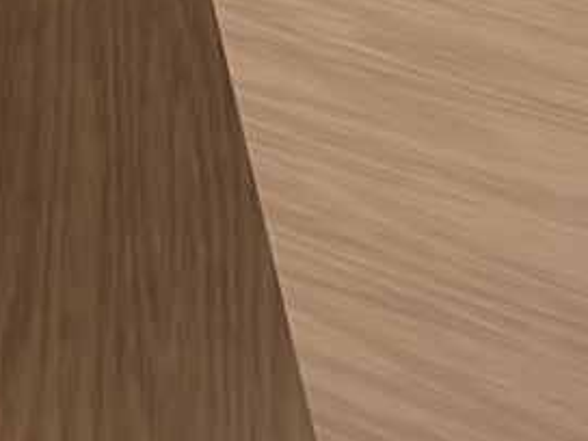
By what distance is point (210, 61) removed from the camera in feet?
3.057

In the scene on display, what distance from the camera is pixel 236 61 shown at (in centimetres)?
47.8

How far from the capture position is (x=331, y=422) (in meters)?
0.542

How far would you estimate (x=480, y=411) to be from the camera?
1.617 ft

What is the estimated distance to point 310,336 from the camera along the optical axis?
1.721 ft

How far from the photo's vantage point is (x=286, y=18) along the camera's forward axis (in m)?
0.457
